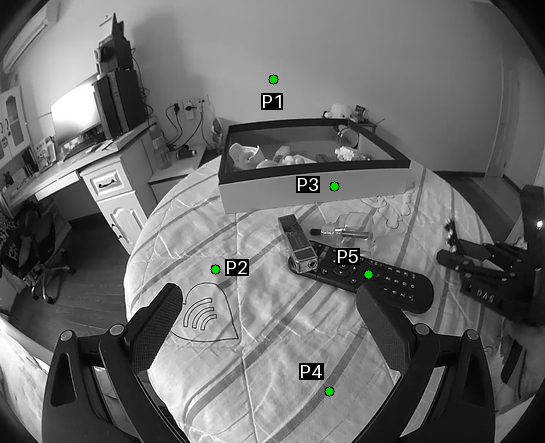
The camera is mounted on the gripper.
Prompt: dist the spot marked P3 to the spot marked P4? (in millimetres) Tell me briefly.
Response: Estimated: 234mm.

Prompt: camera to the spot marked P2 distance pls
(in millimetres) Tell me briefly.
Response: It's about 205mm away.

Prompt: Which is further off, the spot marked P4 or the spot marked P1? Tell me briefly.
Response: It would be the spot marked P1.

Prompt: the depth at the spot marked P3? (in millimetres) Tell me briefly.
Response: Its depth is about 266mm.

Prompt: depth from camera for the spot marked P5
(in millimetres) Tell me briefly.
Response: Maybe 174mm.

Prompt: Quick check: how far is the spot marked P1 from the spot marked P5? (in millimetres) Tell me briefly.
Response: Straight line: 1304mm.

